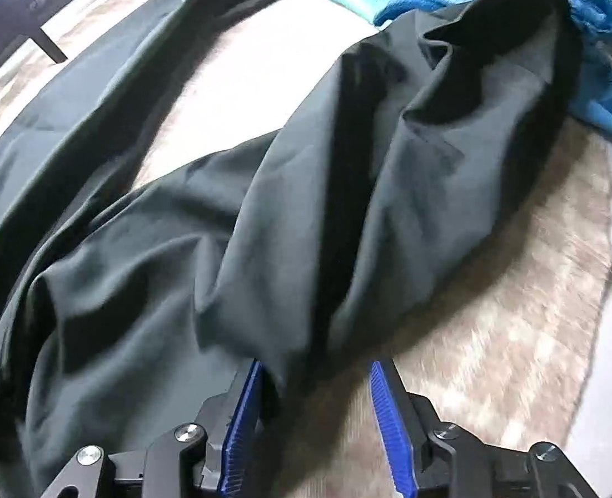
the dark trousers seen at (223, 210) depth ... 15 cm
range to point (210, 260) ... 14 cm
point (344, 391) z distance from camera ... 12 cm
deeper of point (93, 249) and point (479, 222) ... point (93, 249)
